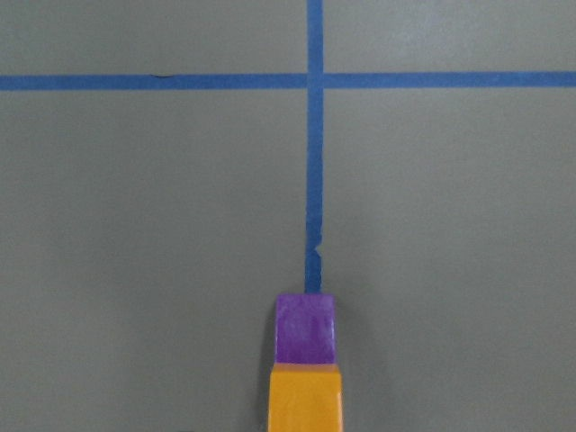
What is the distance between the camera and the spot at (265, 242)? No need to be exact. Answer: approximately 25 centimetres
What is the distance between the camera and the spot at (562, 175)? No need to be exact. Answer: approximately 25 centimetres
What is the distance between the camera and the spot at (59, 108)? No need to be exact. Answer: approximately 26 centimetres
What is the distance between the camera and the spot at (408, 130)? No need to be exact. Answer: approximately 25 centimetres
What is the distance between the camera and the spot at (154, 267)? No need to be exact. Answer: approximately 25 centimetres
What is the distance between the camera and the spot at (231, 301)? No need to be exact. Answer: approximately 24 centimetres
